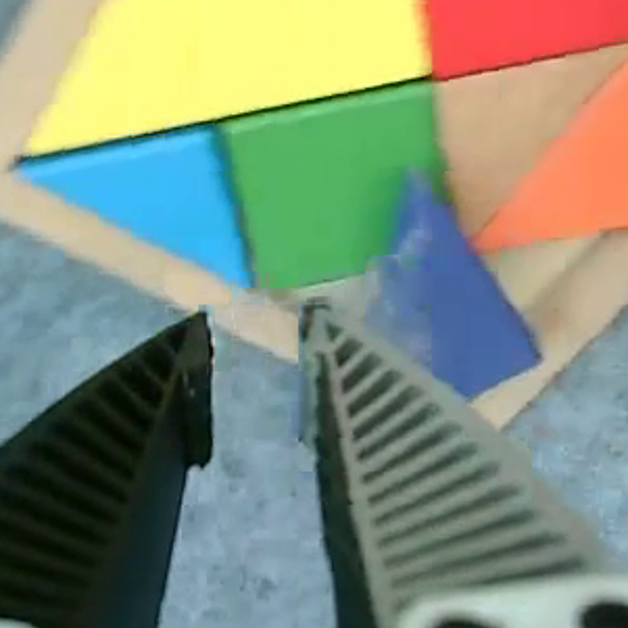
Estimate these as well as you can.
Swiping on a touchscreen showing this image from the green square straight over to the blue triangle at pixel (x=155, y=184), would the swipe go right or left?

Left

Scanning the photo from the right edge inward, does the green square show up later than the blue triangle?

No

